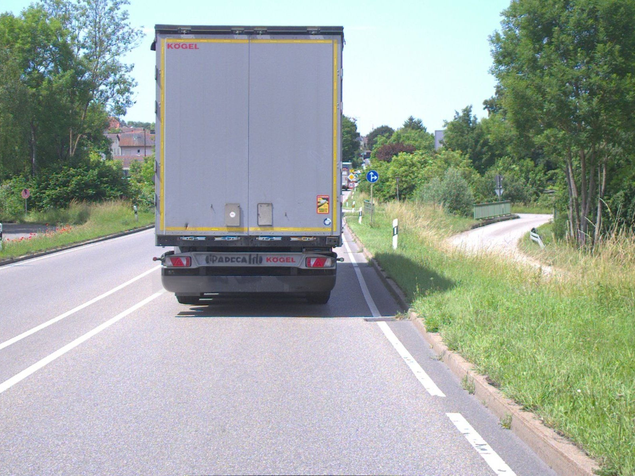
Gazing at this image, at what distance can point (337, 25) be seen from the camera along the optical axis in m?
17.9

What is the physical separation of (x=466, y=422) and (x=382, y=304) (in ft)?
36.3

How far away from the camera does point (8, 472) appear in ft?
25.7

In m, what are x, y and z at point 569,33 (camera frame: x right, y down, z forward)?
(10.30, -8.31, 55.74)

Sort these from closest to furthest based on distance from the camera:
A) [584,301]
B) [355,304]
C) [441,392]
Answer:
[441,392] < [584,301] < [355,304]

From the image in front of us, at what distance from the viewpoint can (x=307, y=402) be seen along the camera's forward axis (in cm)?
1076

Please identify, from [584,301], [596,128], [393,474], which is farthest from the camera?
[596,128]

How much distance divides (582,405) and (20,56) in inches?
2700

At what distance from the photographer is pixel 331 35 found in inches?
706

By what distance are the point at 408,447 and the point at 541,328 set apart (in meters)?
5.21

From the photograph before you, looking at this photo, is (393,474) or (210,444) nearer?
(393,474)

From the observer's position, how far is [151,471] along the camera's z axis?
790cm

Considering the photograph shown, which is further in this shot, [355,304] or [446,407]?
[355,304]

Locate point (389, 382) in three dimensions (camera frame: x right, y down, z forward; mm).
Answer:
(638, 1271, 12061)

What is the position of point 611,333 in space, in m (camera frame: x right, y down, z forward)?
(2.95, 0.95, 13.70)

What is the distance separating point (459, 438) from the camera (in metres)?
9.22

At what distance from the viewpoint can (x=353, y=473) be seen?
8021mm

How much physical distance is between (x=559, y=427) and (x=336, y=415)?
2070 millimetres

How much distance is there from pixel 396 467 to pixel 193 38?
10.7 meters

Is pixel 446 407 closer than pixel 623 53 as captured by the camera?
Yes

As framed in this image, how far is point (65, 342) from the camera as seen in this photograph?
1501cm

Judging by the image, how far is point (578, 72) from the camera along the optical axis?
55.2m

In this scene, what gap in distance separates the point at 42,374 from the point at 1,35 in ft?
222
